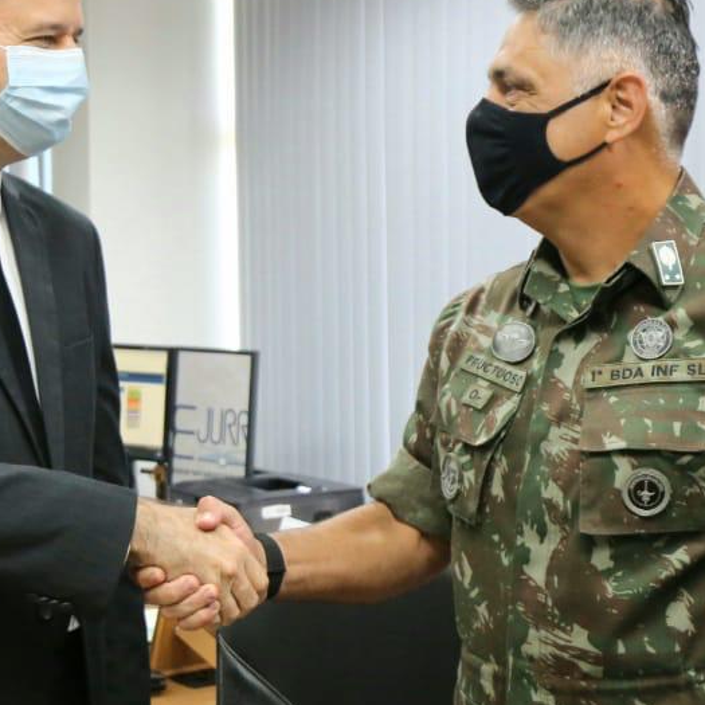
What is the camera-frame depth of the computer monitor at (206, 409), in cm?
416.4
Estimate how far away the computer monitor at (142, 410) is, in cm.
439.1
